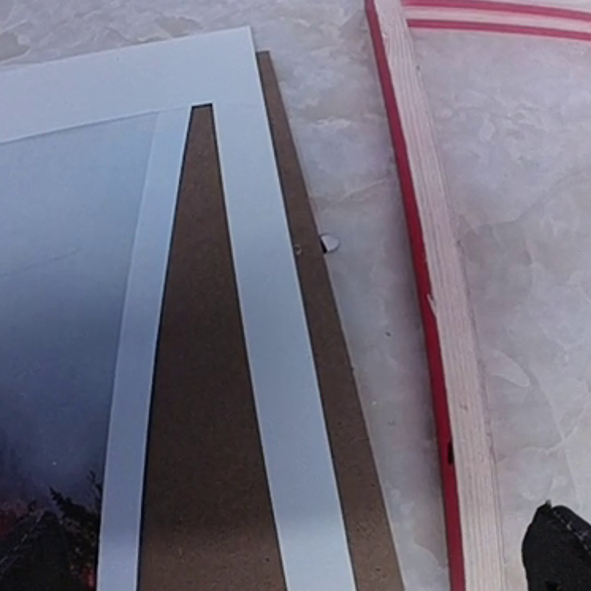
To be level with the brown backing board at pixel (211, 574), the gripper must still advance 5.7 cm.
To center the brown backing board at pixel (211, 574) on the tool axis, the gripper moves 3.0 cm to the left and 9.6 cm down.
